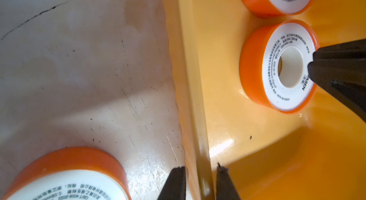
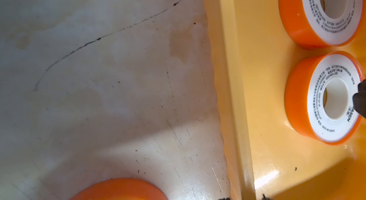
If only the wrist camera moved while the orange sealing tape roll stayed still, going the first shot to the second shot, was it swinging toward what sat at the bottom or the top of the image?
The top.
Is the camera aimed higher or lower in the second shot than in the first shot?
Higher.
